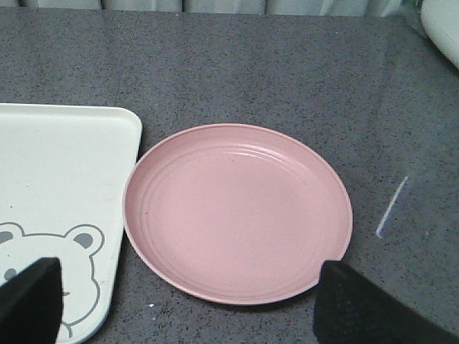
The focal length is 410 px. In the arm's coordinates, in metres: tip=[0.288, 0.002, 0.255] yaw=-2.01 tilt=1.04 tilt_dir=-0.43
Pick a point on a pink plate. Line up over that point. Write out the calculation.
Pink plate: at (236, 209)
Going straight down, the gripper lands: below the image
Error right in the image ≈ 0.042 m
Error up in the image ≈ 0.170 m
Image right, in the arm's axes = (cos(yaw), sin(yaw)) = (cos(-2.01), sin(-2.01)) = (-0.425, -0.905)
Image up, in the arm's axes = (-sin(yaw), cos(yaw)) = (0.905, -0.425)
Move = error right · image right + error up · image up = 0.042 · (-0.425, -0.905) + 0.170 · (0.905, -0.425) = (0.136, -0.110) m
Goal = tip + move = (0.288, 0.002) + (0.136, -0.110) = (0.424, -0.108) m
Distance to move = √(0.136² + (-0.110)²) = 0.175 m
Already lined up (within 0.02 m)? 0.175 ≥ 0.02, so no
